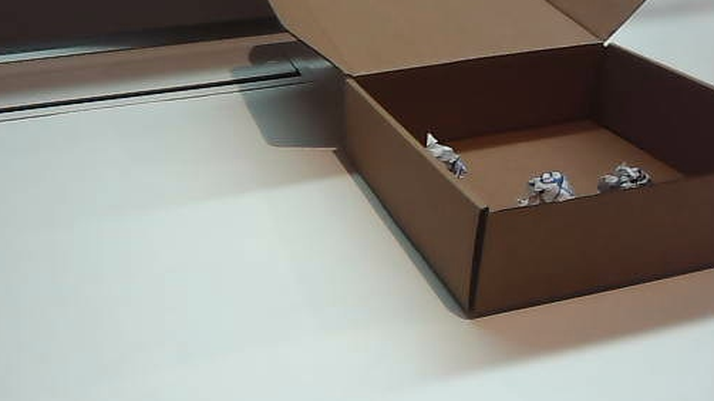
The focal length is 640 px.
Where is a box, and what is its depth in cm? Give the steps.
Position in the image: (467, 17)
Edges: (355, 165), (618, 26)
Size in the image = sqrt((618 - 355)**2 + (165 - 26)**2) = 297 px
Real size ~ 22.1 cm
Depth = focal length * real size / size in the image = 640 * 22.1 / 297 = 47.6 cm
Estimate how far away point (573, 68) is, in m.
0.477
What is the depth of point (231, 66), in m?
0.637
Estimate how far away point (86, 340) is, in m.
0.320
